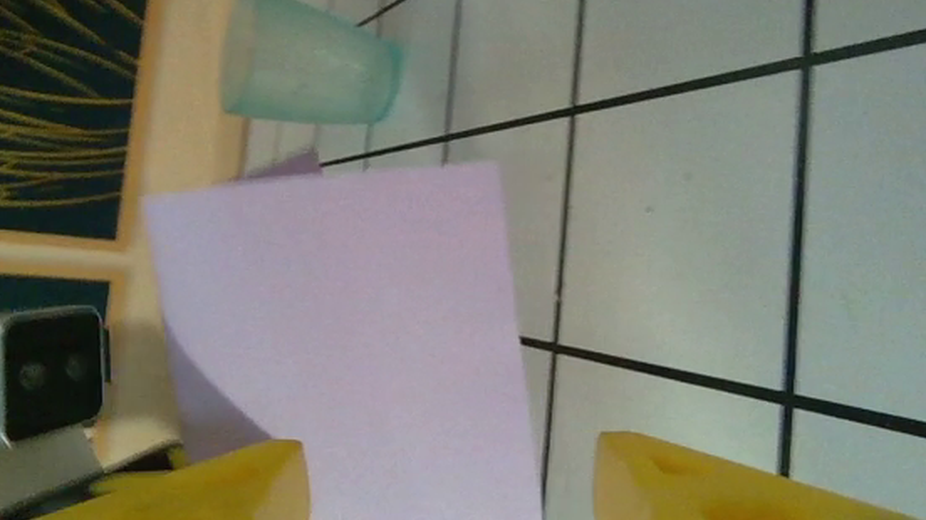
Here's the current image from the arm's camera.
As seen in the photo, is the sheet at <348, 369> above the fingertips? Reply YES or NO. YES.
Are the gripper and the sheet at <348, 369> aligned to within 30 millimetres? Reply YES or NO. NO.
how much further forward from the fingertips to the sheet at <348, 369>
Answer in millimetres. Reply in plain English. Roughly 89 millimetres.
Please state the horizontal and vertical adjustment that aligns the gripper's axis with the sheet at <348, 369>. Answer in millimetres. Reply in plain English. Go 27 millimetres left and 54 millimetres down.
